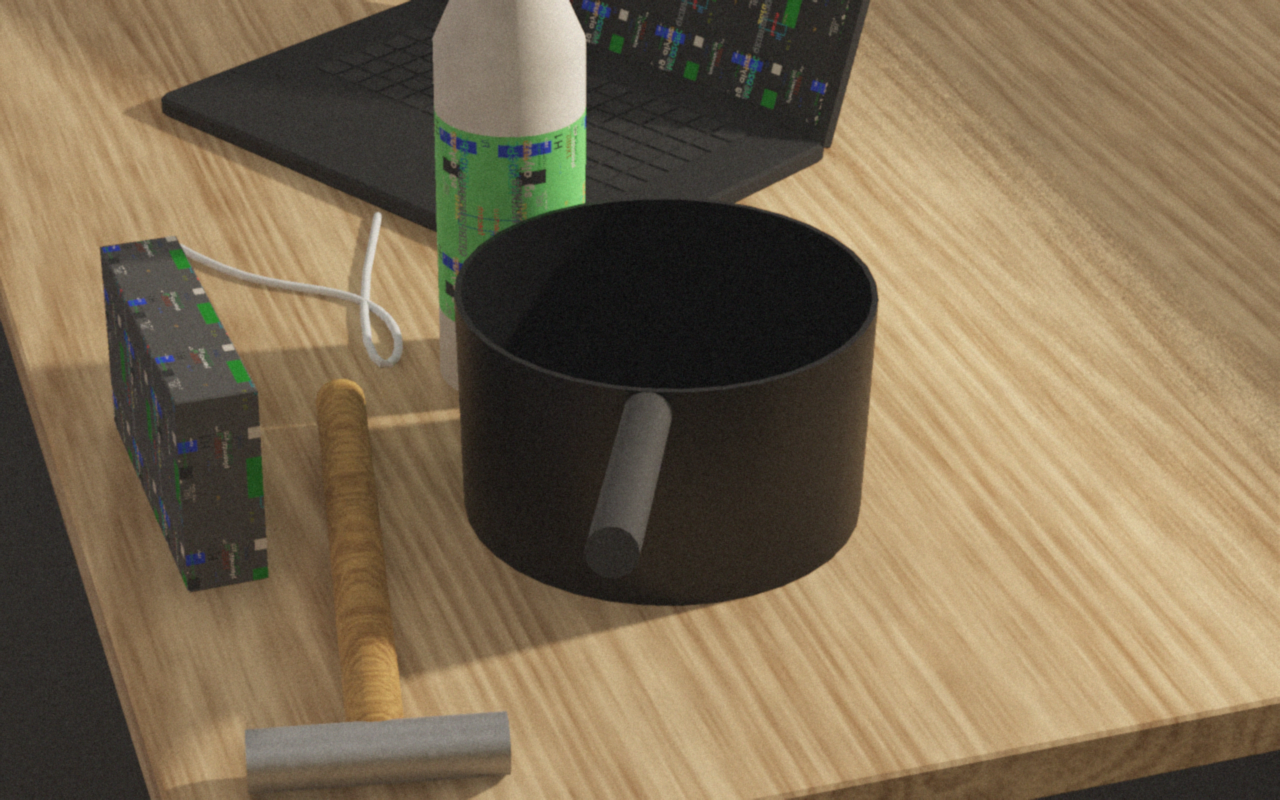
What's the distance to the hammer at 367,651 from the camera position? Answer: I'd say 1.31m.
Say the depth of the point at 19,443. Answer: The depth is 3.04m.
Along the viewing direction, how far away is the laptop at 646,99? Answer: I'd estimate 1.86m.
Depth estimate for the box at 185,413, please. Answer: Roughly 1.34m from the viewpoint.
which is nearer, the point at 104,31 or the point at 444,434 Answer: That would be the point at 444,434.
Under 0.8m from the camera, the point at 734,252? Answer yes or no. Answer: No
